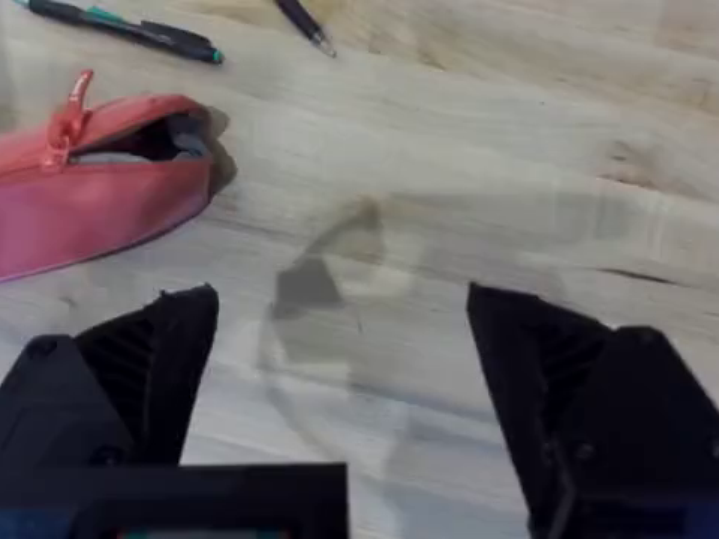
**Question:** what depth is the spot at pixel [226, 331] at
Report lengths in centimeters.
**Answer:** ~37.7 cm

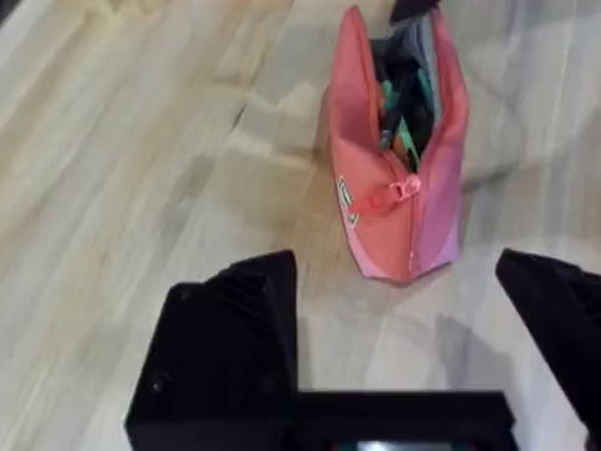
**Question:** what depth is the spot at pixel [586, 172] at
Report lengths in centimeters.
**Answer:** ~39.2 cm

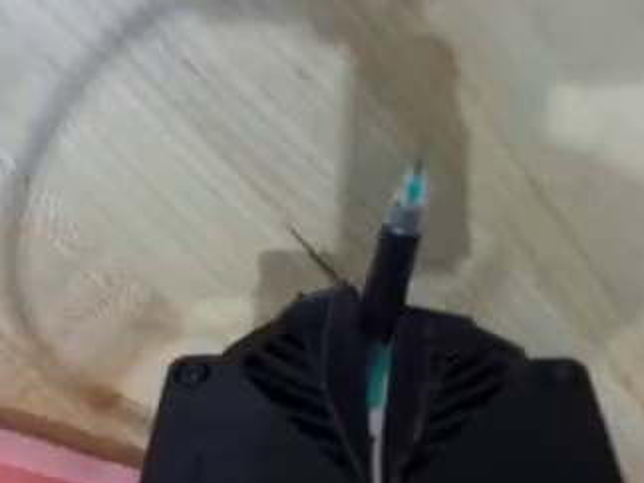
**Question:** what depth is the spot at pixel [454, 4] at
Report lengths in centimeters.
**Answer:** ~20.3 cm

